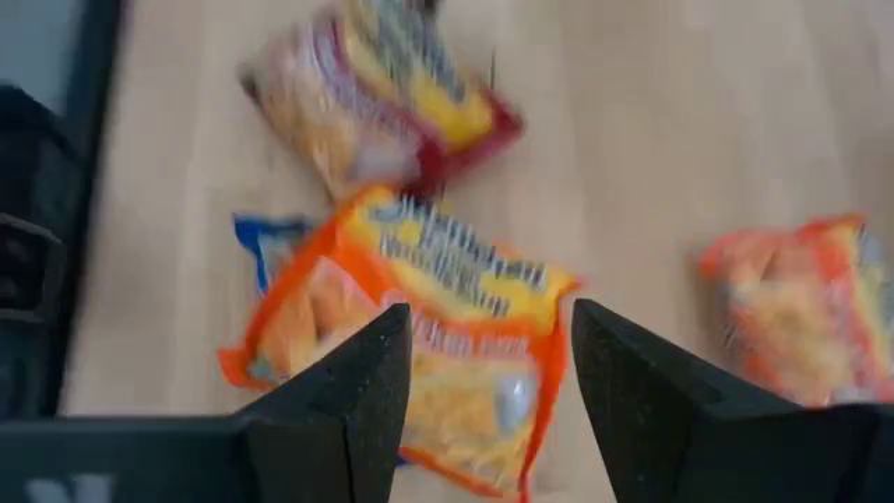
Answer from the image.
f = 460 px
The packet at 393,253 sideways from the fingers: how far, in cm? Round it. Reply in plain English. Around 3 centimetres left.
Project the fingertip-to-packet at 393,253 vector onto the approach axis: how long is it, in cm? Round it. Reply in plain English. About 8 centimetres.
